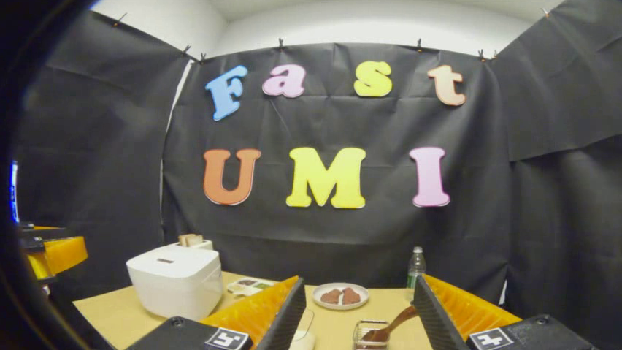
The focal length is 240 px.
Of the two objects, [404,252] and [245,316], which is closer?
[245,316]

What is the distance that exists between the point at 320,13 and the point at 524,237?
6.615ft

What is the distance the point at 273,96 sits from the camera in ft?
3.851

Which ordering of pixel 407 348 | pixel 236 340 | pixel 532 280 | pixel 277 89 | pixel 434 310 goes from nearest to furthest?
pixel 236 340 < pixel 434 310 < pixel 407 348 < pixel 532 280 < pixel 277 89

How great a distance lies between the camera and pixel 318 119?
111.3cm

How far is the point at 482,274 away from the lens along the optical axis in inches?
30.29

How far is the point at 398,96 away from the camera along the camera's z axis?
1.053 metres

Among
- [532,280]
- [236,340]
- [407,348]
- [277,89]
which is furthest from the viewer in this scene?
[277,89]

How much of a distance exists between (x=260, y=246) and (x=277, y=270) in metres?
0.147

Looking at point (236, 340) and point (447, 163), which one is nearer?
point (236, 340)

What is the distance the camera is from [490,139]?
2.850 feet

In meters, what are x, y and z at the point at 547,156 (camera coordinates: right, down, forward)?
(0.918, -0.108, 0.567)

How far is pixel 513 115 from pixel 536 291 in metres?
0.941

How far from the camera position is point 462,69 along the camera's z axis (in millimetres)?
989

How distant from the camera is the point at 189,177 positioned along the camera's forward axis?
1.093m

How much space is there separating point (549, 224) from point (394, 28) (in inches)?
59.88

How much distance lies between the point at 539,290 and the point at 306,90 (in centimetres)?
153.0

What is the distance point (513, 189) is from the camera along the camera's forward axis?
0.778 meters

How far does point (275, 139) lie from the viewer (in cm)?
112.1

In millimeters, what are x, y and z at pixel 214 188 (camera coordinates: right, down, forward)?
(-486, 66, 1094)

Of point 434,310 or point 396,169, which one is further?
point 396,169

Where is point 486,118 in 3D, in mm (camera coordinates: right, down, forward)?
(852, -348, 894)

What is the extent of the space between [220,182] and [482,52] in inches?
69.26
